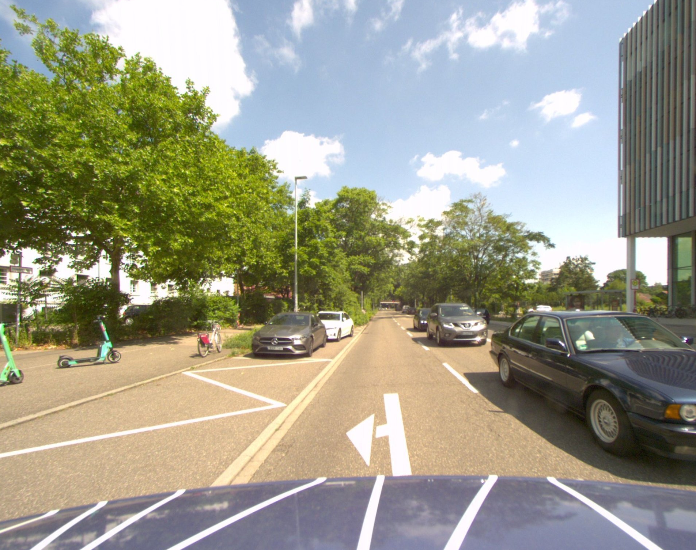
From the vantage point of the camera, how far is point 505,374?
559 centimetres

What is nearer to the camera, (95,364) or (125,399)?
(125,399)

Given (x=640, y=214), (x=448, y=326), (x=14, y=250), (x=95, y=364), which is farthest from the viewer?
(x=640, y=214)

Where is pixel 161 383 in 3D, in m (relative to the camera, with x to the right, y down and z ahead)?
(-4.01, 2.38, 7.47)

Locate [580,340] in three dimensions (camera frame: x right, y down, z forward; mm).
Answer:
(4226, 1170, 5542)

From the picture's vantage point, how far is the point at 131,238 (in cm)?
1057

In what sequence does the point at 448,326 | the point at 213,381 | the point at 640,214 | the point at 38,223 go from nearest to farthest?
1. the point at 213,381
2. the point at 448,326
3. the point at 38,223
4. the point at 640,214

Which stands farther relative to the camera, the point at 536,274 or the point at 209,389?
the point at 536,274

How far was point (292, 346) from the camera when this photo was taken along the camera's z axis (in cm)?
998

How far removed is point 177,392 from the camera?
22.0 ft

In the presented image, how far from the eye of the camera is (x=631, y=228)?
3024cm

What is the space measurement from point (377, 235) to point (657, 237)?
1154 inches

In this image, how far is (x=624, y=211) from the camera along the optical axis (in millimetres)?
31100

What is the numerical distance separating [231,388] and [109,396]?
203 cm

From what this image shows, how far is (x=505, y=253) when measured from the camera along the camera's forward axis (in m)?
41.0

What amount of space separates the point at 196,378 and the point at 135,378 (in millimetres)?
1242

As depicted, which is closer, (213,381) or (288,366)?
(213,381)

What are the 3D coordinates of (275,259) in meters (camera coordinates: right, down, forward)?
(-4.81, -0.96, 23.57)

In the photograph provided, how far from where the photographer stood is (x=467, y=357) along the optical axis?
931cm

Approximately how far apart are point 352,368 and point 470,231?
4162 centimetres

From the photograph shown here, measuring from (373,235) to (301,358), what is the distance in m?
31.6

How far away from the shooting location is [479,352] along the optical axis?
34.1 ft

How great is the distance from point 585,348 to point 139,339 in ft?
53.2
